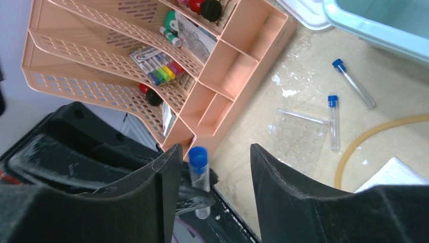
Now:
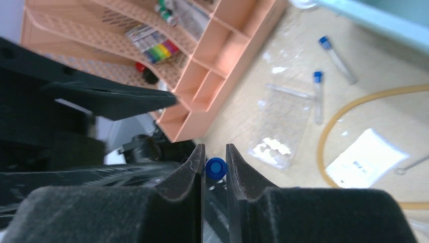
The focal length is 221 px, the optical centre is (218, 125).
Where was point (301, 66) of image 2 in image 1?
[313, 89]
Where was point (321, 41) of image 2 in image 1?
[335, 63]
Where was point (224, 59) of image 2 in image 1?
[232, 81]
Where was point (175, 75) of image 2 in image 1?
[180, 97]
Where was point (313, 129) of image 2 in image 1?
[329, 157]
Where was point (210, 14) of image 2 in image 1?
[217, 36]
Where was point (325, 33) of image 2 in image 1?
[338, 55]
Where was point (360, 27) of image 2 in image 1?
[377, 49]
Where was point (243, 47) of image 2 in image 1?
[251, 70]
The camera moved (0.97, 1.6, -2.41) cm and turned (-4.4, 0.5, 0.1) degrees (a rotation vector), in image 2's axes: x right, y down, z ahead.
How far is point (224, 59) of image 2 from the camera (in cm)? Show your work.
Match in image 1: (232, 81)
Lens distortion: small
With the camera's turn undone = (232, 81) rotated by (4.4, -0.5, -0.1) degrees = (230, 63)
Shift in x = 230 - 224 = 6 px, too small to triangulate
Estimated depth ≈ 43.7 cm
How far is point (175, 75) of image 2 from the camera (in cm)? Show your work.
Match in image 1: (180, 97)
Lens distortion: small
With the camera's turn undone = (180, 97) rotated by (4.4, -0.5, -0.1) degrees = (177, 80)
Shift in y = 80 - 75 = 5 px, too small to triangulate
Estimated depth ≈ 51.5 cm
